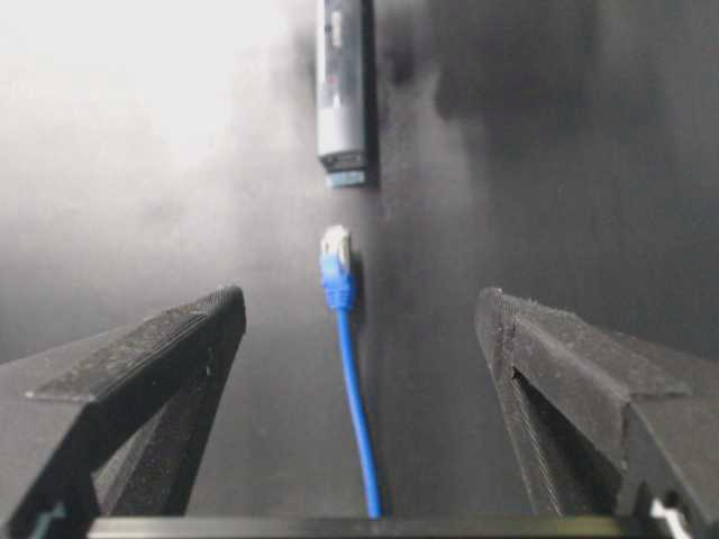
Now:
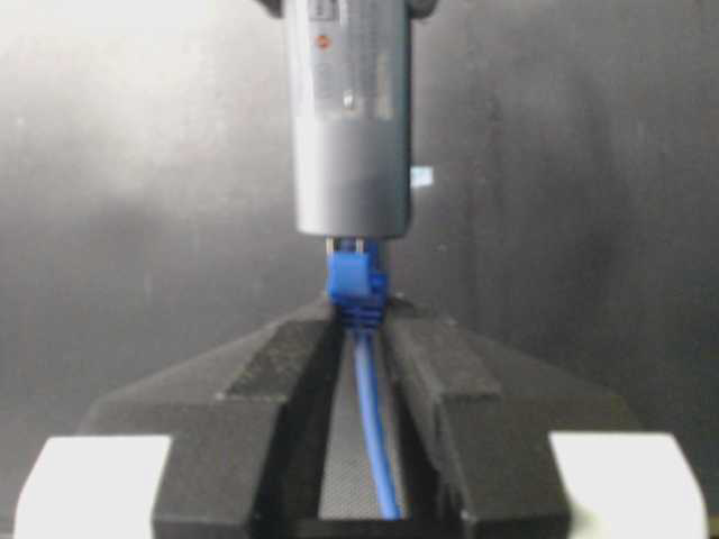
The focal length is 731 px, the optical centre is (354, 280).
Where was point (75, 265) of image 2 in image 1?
[137, 214]
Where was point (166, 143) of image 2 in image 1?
[202, 139]
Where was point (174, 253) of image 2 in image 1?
[204, 207]
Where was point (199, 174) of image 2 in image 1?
[223, 158]
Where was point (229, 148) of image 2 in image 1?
[244, 143]
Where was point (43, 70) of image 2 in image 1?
[121, 92]
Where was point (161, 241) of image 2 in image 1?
[195, 200]
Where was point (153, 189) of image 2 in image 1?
[192, 167]
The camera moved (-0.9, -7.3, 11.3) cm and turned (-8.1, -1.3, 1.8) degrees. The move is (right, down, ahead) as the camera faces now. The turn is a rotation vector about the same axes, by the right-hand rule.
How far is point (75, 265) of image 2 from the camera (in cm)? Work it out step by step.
Same point in image 1: (137, 214)
Lens distortion: small
Without the rotation = (137, 214) rotated by (8.1, 1.3, -1.8) degrees = (147, 115)
Shift in y = 115 - 265 = -150 px
Pixels from centre = 115 - 280 = -165 px
Depth = (focal length * move down - pixels from centre * move ahead) / shift = (731 * (-7.3) - (-165) * 11.3) / (-150) = (-5336.3 - (-1864.5)) / (-150) = -3471.8 / (-150) = 23.1 cm
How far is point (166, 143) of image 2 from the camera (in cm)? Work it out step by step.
Same point in image 1: (202, 139)
Lens distortion: small
Without the rotation = (202, 139) rotated by (8.1, 1.3, -1.8) degrees = (208, 34)
Shift in y = 34 - 143 = -109 px
Pixels from centre = 34 - 280 = -246 px
Depth = (focal length * move down - pixels from centre * move ahead) / shift = (731 * (-7.3) - (-246) * 11.3) / (-109) = (-5336.3 - (-2779.8)) / (-109) = -2556.5 / (-109) = 23.5 cm
